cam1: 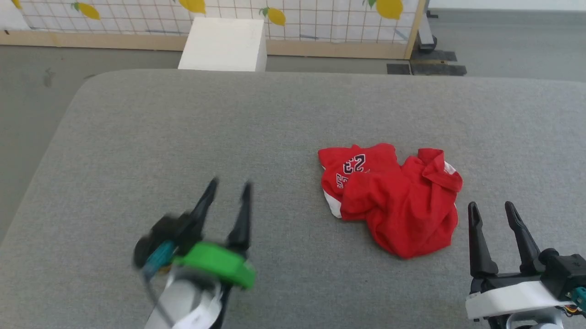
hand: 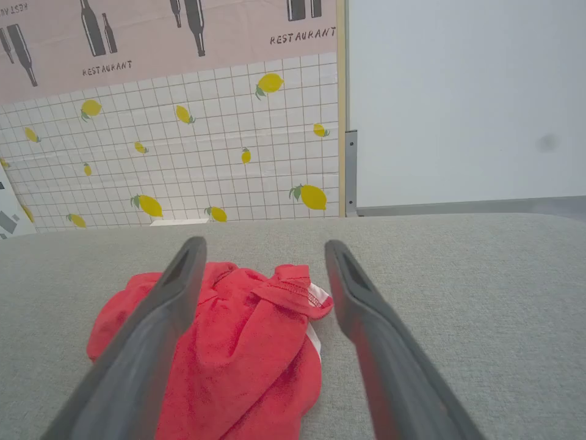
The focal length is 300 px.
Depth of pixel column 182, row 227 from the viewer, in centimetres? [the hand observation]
Approx. 49.5 centimetres
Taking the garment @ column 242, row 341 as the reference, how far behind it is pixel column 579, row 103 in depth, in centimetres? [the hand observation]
Approx. 73.6 centimetres
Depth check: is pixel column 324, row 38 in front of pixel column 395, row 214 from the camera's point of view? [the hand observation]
Yes
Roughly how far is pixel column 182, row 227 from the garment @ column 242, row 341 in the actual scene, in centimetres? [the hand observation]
Approx. 33.7 centimetres
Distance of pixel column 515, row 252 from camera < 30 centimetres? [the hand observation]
No
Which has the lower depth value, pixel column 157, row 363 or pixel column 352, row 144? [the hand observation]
Pixel column 157, row 363
